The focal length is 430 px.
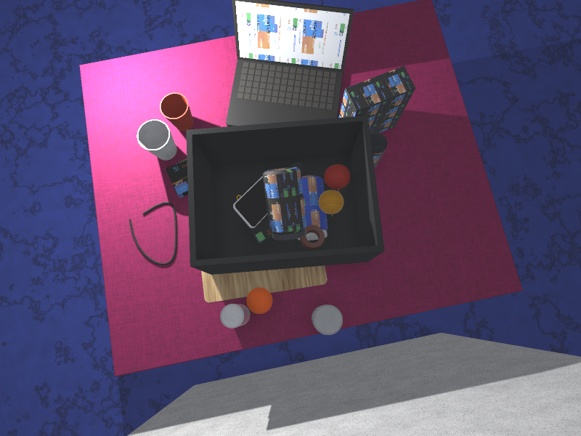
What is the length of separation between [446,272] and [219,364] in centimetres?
109.8

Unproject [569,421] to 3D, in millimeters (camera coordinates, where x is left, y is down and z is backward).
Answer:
(-379, 276, -582)

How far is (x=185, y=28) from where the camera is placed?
6.972 feet

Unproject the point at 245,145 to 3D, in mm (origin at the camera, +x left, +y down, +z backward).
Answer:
(107, -173, -1024)

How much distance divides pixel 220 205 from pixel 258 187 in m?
0.123

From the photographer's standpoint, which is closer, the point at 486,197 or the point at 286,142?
the point at 286,142

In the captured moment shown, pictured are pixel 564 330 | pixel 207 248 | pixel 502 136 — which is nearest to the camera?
pixel 207 248

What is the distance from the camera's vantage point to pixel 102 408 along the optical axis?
1768 mm

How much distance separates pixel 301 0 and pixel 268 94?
122.8cm

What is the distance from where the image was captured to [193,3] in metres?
2.154

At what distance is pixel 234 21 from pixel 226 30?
1.111 meters

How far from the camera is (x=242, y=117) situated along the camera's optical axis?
3.837ft

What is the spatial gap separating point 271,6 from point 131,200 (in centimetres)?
61.0

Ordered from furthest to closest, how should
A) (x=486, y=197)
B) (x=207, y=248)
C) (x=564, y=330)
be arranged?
(x=564, y=330), (x=486, y=197), (x=207, y=248)

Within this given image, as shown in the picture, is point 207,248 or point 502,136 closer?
point 207,248

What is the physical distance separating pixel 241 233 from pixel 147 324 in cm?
32.4

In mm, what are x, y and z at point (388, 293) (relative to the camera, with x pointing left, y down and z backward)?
(-246, 189, -1079)

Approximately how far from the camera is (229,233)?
1112 mm

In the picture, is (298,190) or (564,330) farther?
(564,330)

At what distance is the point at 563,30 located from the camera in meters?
2.090

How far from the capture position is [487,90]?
203.2 centimetres

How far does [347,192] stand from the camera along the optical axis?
3.707ft

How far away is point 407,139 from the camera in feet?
3.812
